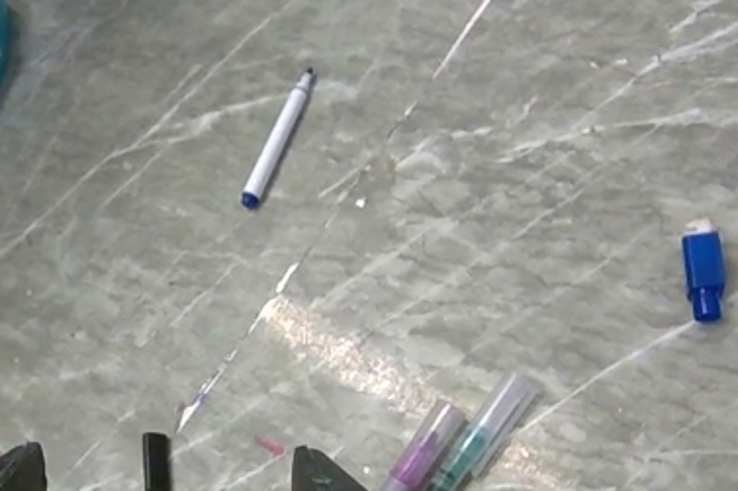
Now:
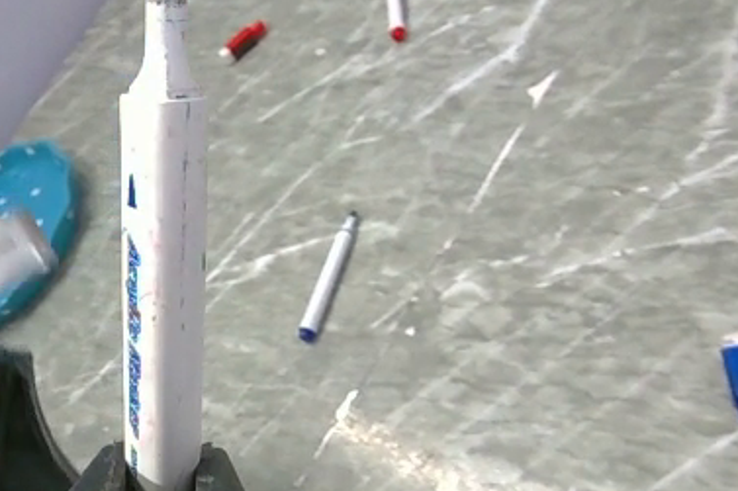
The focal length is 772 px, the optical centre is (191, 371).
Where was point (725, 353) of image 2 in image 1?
[686, 241]
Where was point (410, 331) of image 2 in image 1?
[360, 202]
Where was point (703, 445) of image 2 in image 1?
[651, 335]
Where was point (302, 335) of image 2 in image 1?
[245, 201]
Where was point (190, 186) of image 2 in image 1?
moved
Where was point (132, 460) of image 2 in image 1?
moved
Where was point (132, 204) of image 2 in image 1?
moved
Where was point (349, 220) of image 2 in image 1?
[305, 77]
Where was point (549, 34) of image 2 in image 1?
out of view
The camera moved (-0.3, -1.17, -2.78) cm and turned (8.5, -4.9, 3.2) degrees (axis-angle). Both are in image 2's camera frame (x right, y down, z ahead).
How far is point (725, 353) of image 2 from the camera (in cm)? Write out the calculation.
Match in image 1: (686, 241)
Lens distortion: too large to triangulate
Depth ≈ 30.9 cm
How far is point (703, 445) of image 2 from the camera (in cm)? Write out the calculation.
Match in image 1: (651, 335)
Lens distortion: too large to triangulate
Depth ≈ 31.1 cm
